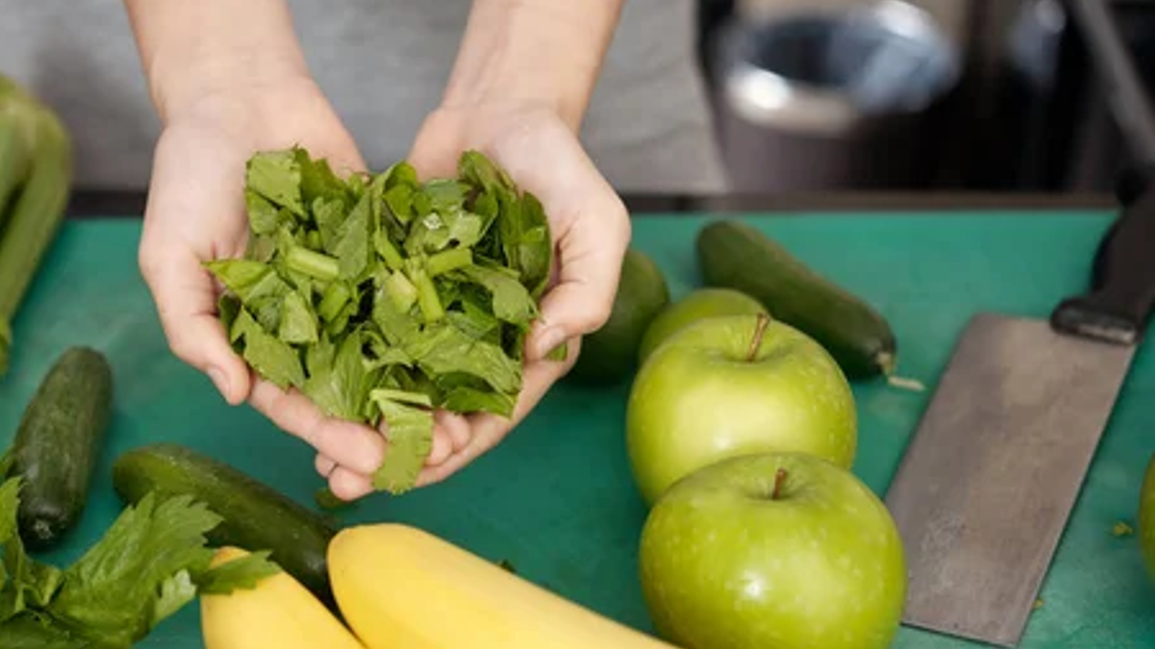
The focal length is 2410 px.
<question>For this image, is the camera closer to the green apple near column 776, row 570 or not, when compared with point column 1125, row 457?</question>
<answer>Yep</answer>
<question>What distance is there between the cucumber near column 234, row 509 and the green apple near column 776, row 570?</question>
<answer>18.5 centimetres</answer>
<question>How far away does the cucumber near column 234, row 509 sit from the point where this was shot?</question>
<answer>78.9 centimetres</answer>
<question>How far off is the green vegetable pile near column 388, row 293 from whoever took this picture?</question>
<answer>76.9 centimetres</answer>
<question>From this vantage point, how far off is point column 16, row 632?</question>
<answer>73.2 centimetres</answer>
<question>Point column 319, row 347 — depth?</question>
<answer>77.4 centimetres</answer>
